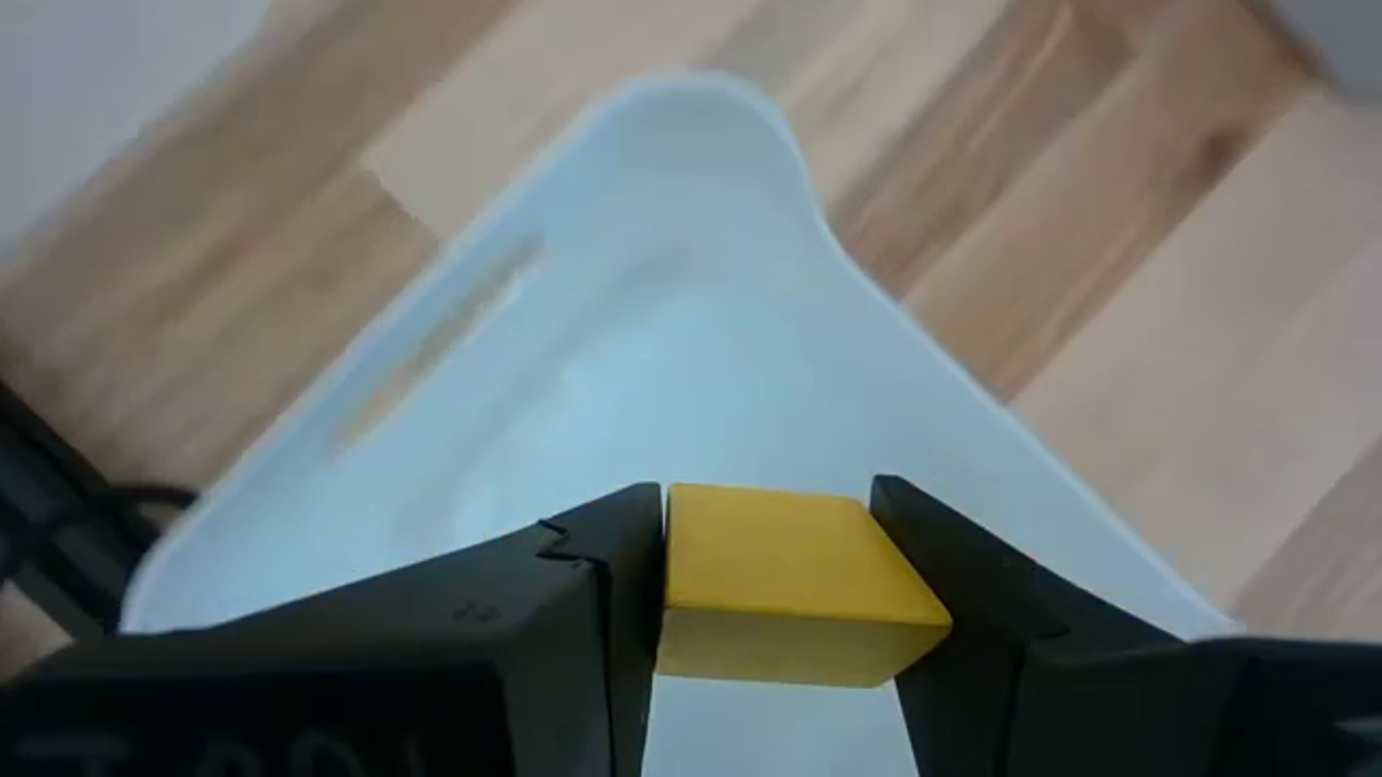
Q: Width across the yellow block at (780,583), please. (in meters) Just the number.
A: 0.030
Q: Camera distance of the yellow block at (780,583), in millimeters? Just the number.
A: 76
